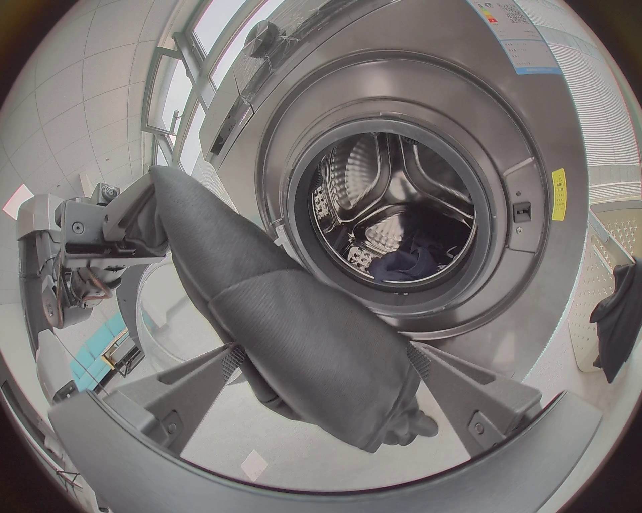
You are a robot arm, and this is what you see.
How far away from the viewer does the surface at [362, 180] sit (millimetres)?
489 millimetres
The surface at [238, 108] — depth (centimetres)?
21.1 centimetres
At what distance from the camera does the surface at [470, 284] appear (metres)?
0.191 metres
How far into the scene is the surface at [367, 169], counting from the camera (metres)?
0.458 metres
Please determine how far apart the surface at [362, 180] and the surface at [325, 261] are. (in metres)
0.291 metres
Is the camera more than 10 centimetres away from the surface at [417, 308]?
yes
